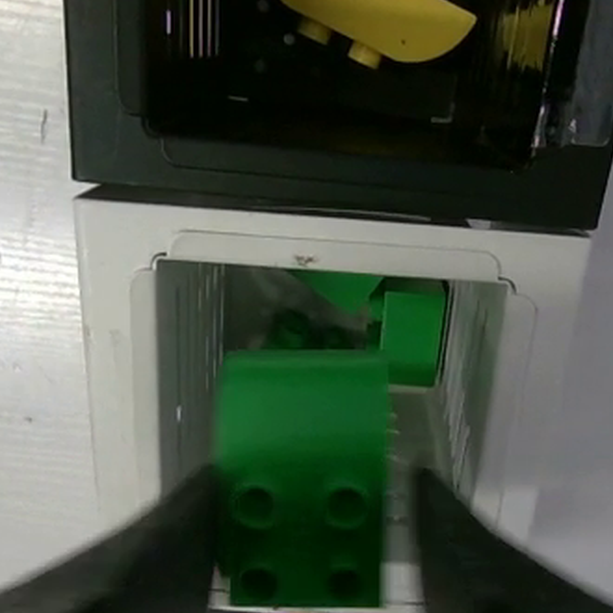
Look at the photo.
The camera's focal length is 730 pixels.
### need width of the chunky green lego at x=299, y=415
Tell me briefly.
Something like 1.2 inches.

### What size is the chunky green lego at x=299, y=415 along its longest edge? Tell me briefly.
1.9 inches end to end.

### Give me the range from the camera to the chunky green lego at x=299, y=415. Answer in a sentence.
The camera is 5.3 inches from the chunky green lego at x=299, y=415.

